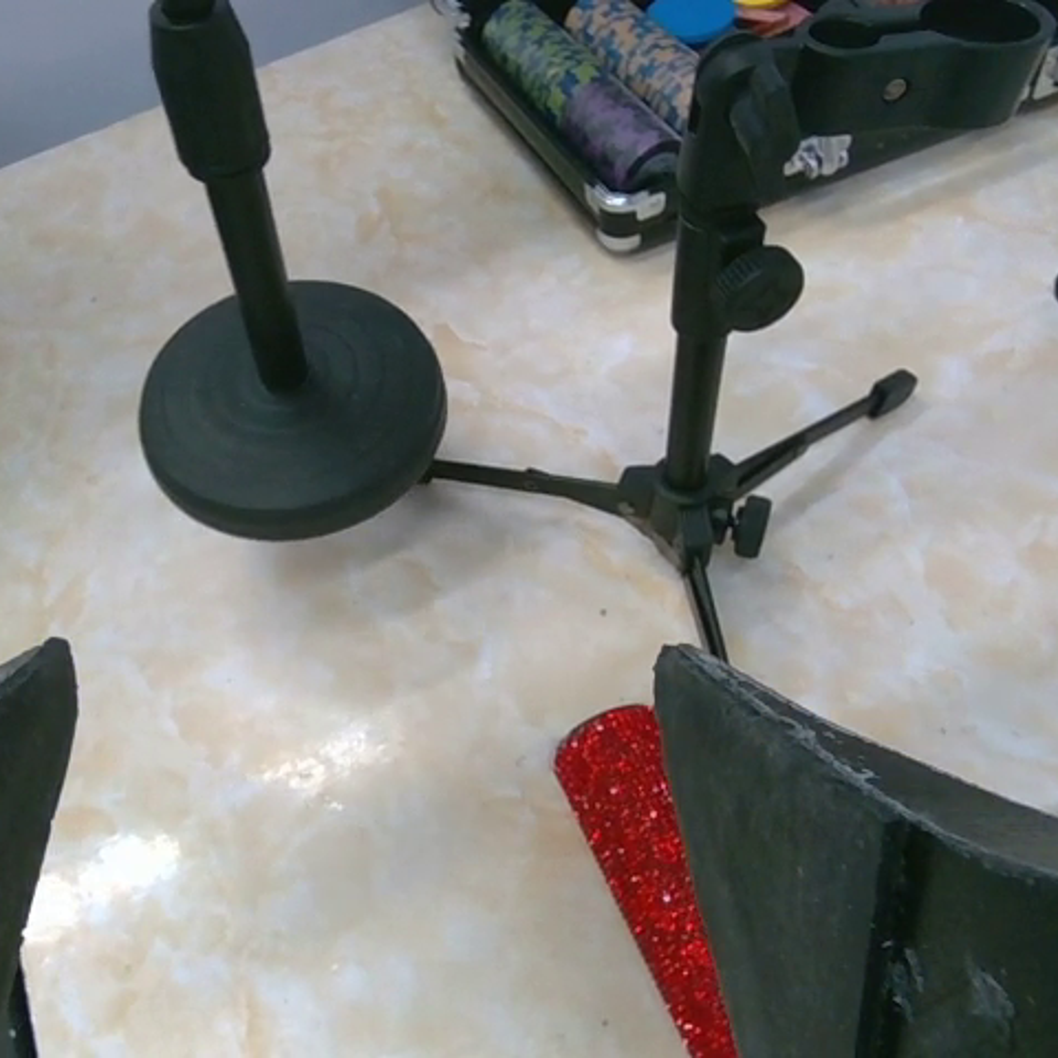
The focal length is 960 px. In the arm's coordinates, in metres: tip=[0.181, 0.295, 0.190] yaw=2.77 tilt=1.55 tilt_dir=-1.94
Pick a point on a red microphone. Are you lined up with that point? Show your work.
Red microphone: pixel (633, 847)
Going straight down, the gripper lands at: (464, 975)
Error right in the image: about 0.053 m
Error up in the image: about 0.024 m
Image right, in the arm's axes = (cos(yaw), sin(yaw)) = (cos(2.77), sin(2.77)) = (-0.932, 0.363)
Image up, in the arm's axes = (-sin(yaw), cos(yaw)) = (-0.363, -0.932)
Move = error right * image right + error up * image up = 0.053 * (-0.932, 0.363) + 0.024 * (-0.363, -0.932) = (-0.058, -0.003) m
Goal = tip + move = (0.181, 0.295) + (-0.058, -0.003) = (0.123, 0.292) m
Distance to move = sqrt((-0.058)^2 + (-0.003)^2) = 0.058 m
Lined up (within 0.02 m)? 0.058 >= 0.02, so no
